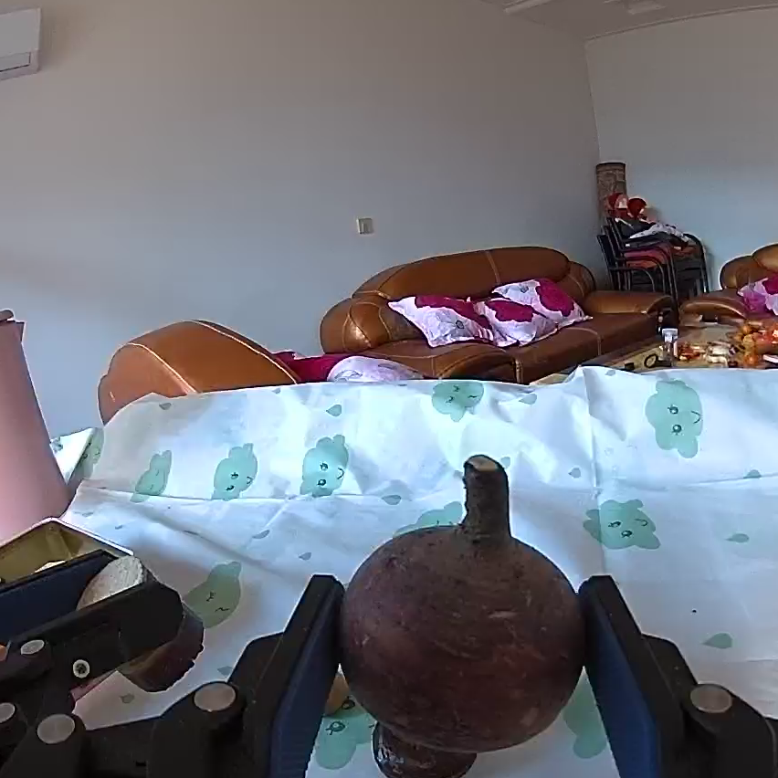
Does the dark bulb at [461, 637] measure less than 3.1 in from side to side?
Yes.

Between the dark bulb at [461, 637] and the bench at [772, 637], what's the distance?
Roughly 7.8 in.

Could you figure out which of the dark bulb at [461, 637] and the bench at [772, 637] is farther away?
The bench.

